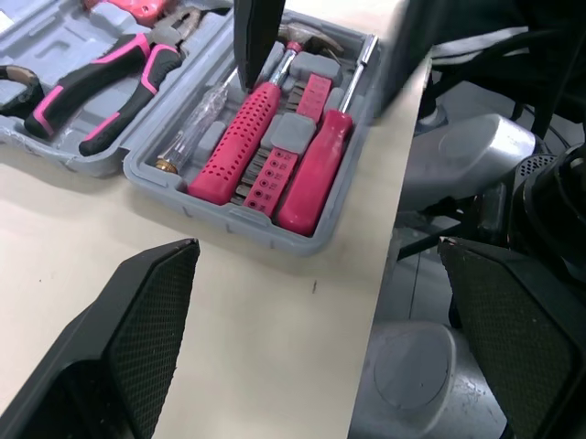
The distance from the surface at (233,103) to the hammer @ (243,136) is 33mm.
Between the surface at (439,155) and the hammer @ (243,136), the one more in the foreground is the hammer @ (243,136).
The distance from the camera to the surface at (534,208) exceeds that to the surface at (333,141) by 41mm.
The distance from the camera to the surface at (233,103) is 239mm.
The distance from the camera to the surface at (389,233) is 204mm.
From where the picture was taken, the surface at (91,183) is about 203mm away.
